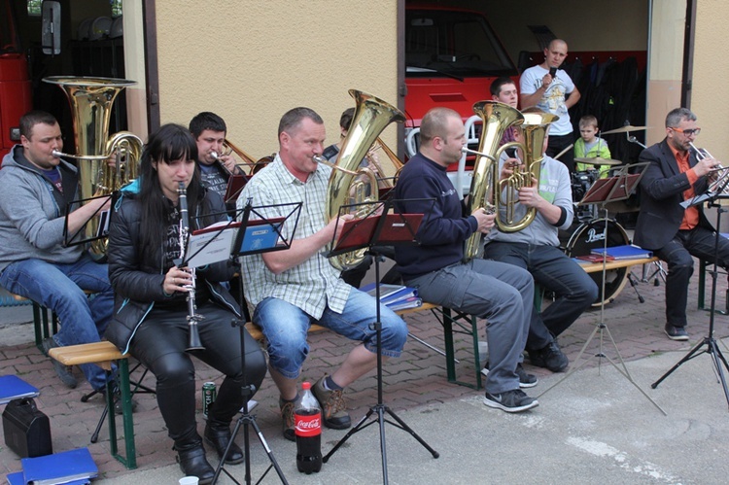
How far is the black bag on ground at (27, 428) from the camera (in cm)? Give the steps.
Endpoints: (27, 397), (27, 457)
Real span ≈ 27.7 cm
Span in the image = 457 − 397 = 60 px
Focal length ≈ 850 px
Distance = focal length × real span ÷ span in the image = 850 × 27.7 ÷ 60 = 392.4 cm
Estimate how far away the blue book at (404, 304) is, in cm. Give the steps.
Endpoints: (390, 309), (421, 300)
Real span ≈ 18.0 cm
Span in the image = √((421 − 390)² + (309 − 300)²) = 32 px
Distance = focal length × real span ÷ span in the image = 850 × 18.0 ÷ 32 = 478.1 cm
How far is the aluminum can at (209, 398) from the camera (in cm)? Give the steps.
Endpoints: (206, 381), (206, 419)
Real span ≈ 19.2 cm
Span in the image = 419 − 381 = 38 px
Distance = focal length × real span ÷ span in the image = 850 × 19.2 ÷ 38 = 429.5 cm
